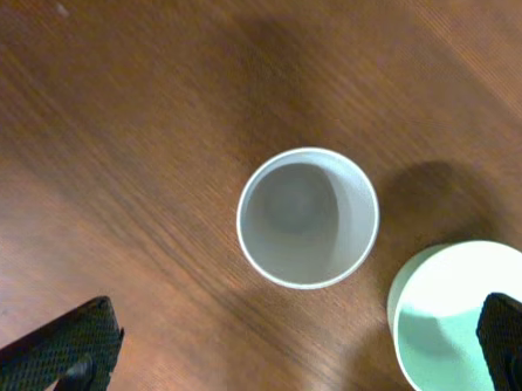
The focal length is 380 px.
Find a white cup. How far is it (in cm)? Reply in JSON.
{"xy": [308, 211], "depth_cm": 29.1}
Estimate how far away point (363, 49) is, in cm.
29.6
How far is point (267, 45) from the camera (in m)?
0.286
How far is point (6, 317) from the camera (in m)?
0.267
